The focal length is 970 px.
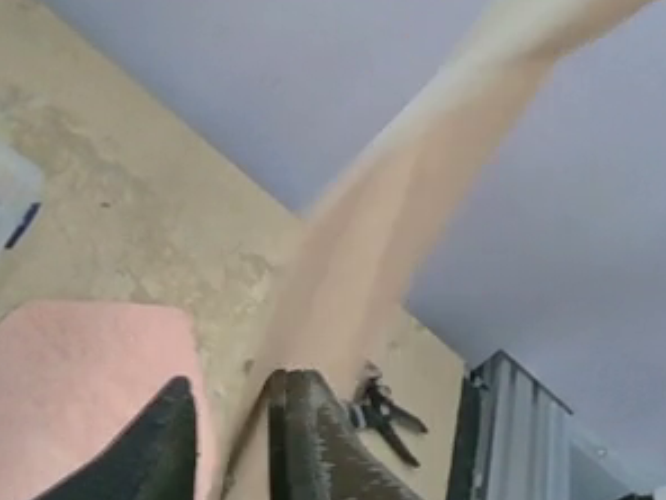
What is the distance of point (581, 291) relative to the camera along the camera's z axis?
89.3 cm

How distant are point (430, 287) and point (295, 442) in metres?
0.821

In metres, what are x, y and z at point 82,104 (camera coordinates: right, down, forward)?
(-0.200, -0.115, 0.757)

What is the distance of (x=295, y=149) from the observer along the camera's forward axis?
34.51 inches

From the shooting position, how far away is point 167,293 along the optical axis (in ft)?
2.261

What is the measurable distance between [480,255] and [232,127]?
255mm

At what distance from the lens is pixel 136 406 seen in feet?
1.989

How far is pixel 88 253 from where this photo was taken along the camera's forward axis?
660 mm

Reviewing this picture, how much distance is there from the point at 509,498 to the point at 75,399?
399 mm

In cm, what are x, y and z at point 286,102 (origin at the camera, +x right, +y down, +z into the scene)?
(-4.2, -13.1, 85.4)

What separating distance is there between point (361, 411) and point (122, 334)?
206 millimetres

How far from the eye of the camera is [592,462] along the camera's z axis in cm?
94.0

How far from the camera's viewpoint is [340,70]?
2.720ft

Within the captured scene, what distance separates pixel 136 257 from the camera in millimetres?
692

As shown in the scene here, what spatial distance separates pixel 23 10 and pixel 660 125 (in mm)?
532

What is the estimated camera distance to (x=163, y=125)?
2.681 feet

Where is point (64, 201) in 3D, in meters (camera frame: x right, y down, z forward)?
(-0.191, -0.034, 0.675)

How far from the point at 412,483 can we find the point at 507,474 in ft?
0.405
